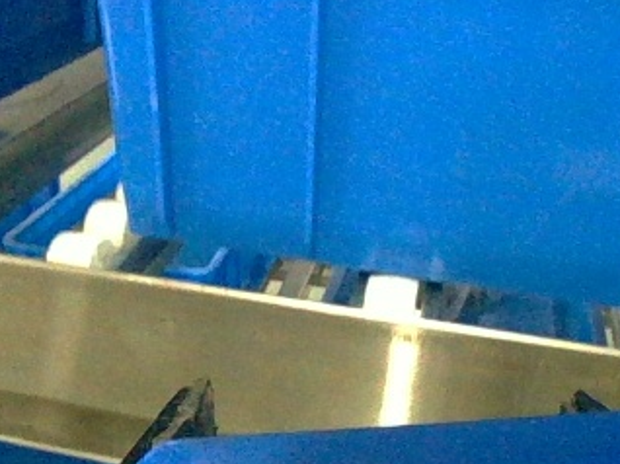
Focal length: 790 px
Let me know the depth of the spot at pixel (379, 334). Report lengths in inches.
Around 11.3 inches.
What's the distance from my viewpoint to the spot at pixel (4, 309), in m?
It's 0.320 meters away.
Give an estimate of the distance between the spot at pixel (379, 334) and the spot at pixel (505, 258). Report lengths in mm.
approx 63 millimeters
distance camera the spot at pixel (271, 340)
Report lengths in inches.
About 11.6 inches from the camera.
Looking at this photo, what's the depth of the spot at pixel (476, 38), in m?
I'd estimate 0.281 meters.
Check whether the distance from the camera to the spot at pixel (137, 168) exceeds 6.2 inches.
Yes.
